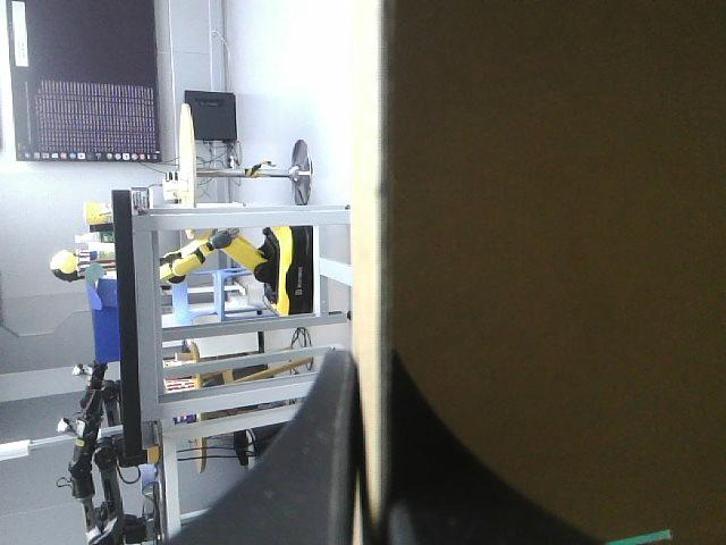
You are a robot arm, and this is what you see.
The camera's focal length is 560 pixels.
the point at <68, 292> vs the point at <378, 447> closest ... the point at <378, 447>
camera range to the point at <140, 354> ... 1.61 m
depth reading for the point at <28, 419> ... 4.51 m
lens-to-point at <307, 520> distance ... 0.06 m
